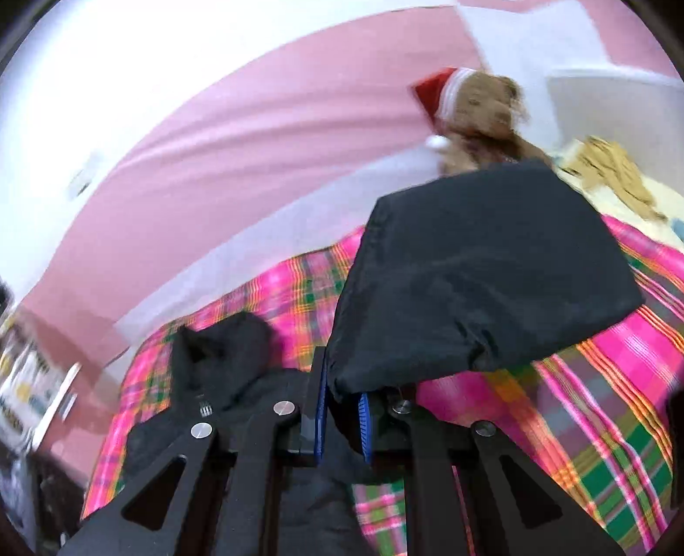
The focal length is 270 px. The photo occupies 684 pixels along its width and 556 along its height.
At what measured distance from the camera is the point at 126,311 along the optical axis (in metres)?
0.826

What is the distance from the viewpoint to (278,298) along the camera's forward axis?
0.681m

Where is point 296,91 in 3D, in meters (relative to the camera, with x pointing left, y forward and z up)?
(0.123, 0.604, 0.513)

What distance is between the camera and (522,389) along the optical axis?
255 millimetres

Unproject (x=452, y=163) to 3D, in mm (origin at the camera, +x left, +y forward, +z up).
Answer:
(-271, 581, 283)

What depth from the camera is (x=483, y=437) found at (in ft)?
0.182

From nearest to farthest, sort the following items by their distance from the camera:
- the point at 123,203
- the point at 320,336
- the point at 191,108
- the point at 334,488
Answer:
1. the point at 334,488
2. the point at 320,336
3. the point at 191,108
4. the point at 123,203

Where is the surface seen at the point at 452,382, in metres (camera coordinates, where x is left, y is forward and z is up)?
(-0.147, 0.316, -0.136)

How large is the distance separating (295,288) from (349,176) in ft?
1.160

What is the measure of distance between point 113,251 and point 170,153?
1.408 feet

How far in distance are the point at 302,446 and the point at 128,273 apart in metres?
1.048

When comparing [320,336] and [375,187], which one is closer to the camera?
[320,336]

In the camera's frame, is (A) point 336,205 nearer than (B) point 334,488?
No

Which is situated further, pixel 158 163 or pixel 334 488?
pixel 158 163

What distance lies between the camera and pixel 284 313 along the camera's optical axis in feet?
2.052

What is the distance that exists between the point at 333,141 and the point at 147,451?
86.6 cm

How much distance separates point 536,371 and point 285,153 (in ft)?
2.453

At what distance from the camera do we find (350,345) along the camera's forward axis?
10.0 centimetres

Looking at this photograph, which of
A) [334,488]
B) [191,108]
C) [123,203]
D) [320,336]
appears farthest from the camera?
[123,203]

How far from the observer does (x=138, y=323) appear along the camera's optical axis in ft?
2.806

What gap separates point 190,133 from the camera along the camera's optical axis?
0.607m

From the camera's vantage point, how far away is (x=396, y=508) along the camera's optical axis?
0.675ft

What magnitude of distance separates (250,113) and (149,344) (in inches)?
33.64
